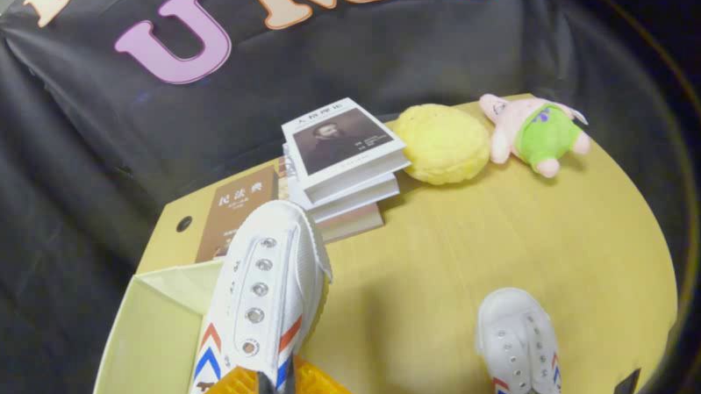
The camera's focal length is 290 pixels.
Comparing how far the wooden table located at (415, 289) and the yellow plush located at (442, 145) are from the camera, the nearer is the wooden table.
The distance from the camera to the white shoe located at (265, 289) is 129 mm.
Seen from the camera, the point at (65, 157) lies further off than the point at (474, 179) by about 111 mm.
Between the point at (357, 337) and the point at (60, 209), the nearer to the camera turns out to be the point at (357, 337).
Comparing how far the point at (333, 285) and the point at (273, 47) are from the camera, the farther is the point at (273, 47).
